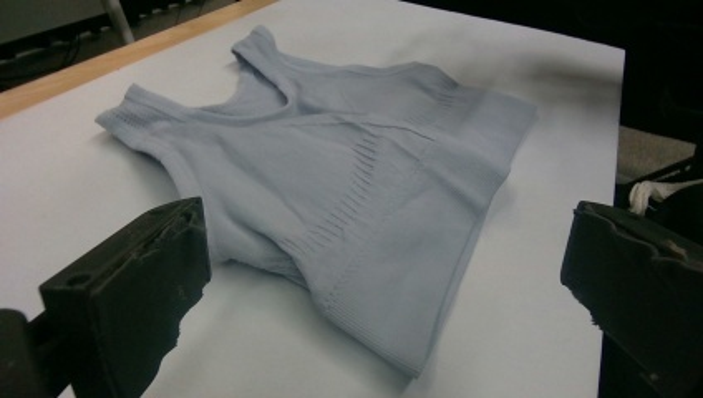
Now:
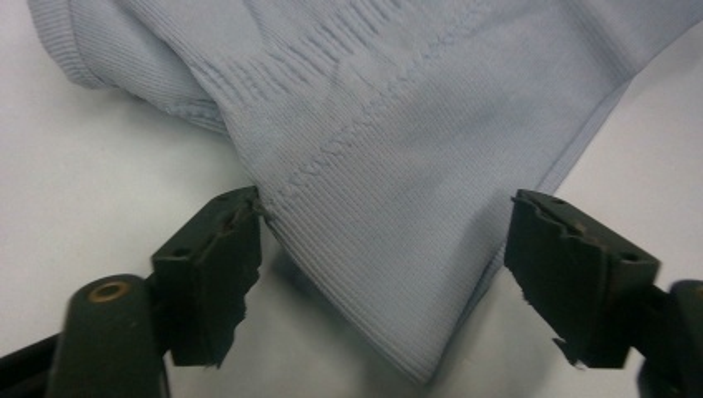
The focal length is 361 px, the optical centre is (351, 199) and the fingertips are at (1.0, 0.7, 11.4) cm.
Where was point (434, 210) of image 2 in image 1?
[405, 291]
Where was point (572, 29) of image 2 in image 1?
[448, 194]
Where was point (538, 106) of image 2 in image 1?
[442, 233]
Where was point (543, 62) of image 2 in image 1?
[439, 212]
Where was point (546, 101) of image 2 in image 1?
[446, 230]
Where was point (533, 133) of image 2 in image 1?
[443, 247]
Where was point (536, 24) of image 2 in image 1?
[430, 195]
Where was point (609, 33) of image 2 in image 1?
[465, 194]
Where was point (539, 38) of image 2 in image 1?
[434, 201]
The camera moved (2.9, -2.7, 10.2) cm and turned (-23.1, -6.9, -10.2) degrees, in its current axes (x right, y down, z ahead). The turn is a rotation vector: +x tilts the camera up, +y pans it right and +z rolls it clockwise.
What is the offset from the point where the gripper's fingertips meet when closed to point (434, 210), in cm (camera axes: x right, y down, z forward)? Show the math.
Match in image 1: (405, 291)
Lens distortion: small
Without the rotation = (405, 291) rotated by (23.1, 6.9, 10.2) degrees = (445, 156)
Disparity in y = 156 - 210 = -54 px
Pixels from centre = 156 - 199 = -43 px
Depth = (focal length × move down - pixels from centre × move ahead) / disparity = (361 × (-2.7) - (-43) × 10.2) / (-54) = (-974.7 - (-438.6)) / (-54) = -536.1 / (-54) = 9.9 cm
Right of the camera = (x - centre x) × depth / focal length = (434 - 351) × 9.9 / 361 = 2.3 cm
Down from the camera = (y - centre y) × depth / focal length = (210 - 199) × 9.9 / 361 = 0.3 cm
Offset = (right, down, depth) - fingertips = (2.3, 0.3, 9.9) - (1.0, 0.7, 11.4) = (1.3, -0.4, -1.5) cm
If I closed now, would that point be between the fingertips? yes
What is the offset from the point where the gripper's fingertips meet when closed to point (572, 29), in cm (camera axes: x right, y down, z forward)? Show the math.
Match in image 1: (448, 194)
Lens distortion: small
Without the rotation = (448, 194) rotated by (23.1, 6.9, 10.2) degrees = (521, 61)
Disparity in x = 521 - 572 = -51 px
Pixels from centre = 521 - 351 = 170 px
Depth = (focal length × move right - pixels from centre × move ahead) / disparity = (361 × 2.9 - 170 × 10.2) / (-51) = (1046.9 - 1734) / (-51) = -687.1 / (-51) = 13.5 cm
Right of the camera ≈ 8.3 cm
Down from the camera ≈ -6.5 cm
Offset = (right, down, depth) - fingertips = (8.3, -6.5, 13.5) - (1.0, 0.7, 11.4) = (7.3, -7.2, 2.1) cm
If I closed now, would that point be between the fingertips? no
